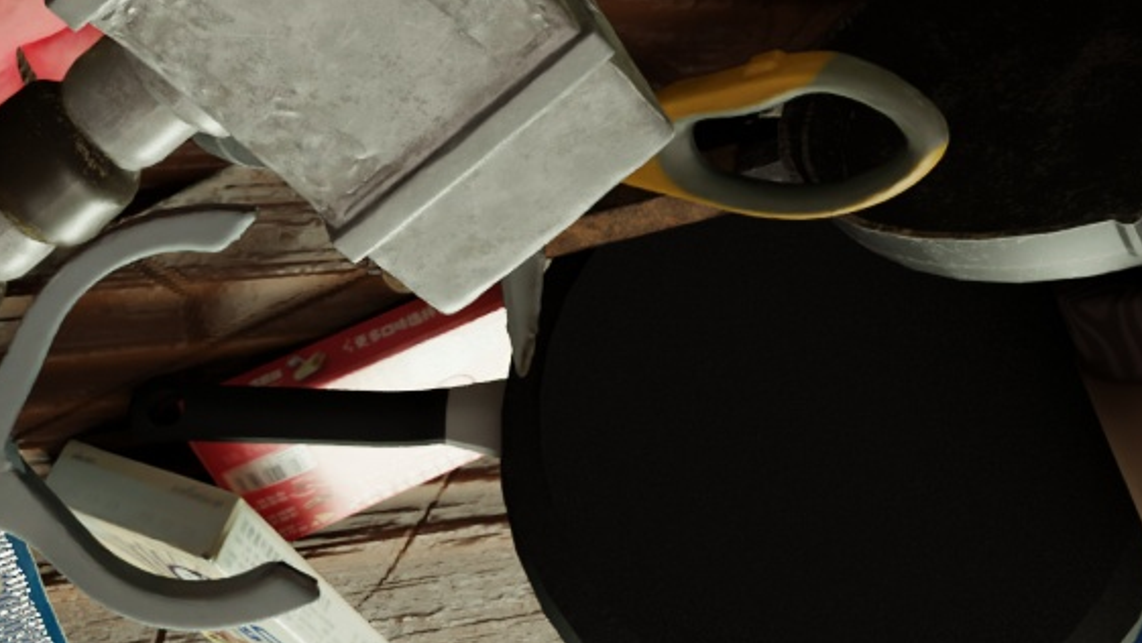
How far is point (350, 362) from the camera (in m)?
0.690
